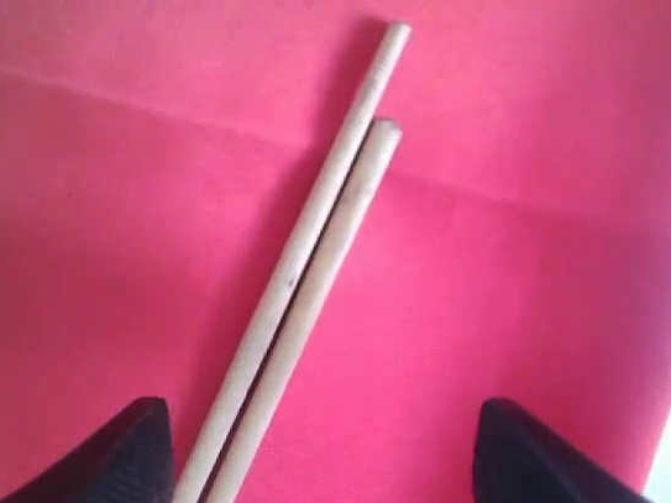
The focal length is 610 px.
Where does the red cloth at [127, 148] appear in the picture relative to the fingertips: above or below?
above
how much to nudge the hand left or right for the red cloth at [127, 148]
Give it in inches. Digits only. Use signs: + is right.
-2
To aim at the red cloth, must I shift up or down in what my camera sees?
up
